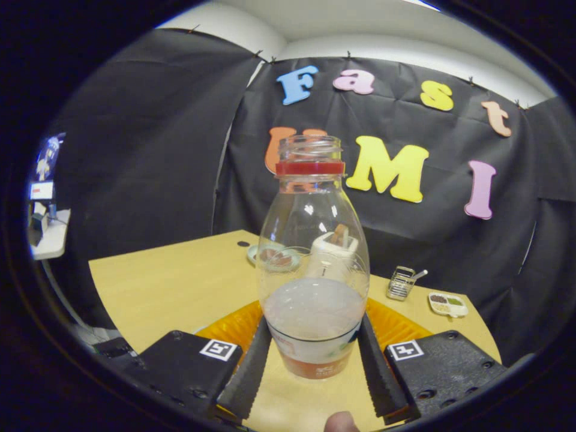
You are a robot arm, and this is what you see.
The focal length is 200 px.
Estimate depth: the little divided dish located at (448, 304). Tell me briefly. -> From the lens, the little divided dish located at (448, 304) is about 43.1 centimeters away.
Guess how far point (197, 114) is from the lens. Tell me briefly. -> In this image, the depth of point (197, 114) is roughly 91.8 centimeters.
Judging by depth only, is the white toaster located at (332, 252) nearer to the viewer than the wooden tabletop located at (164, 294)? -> Yes
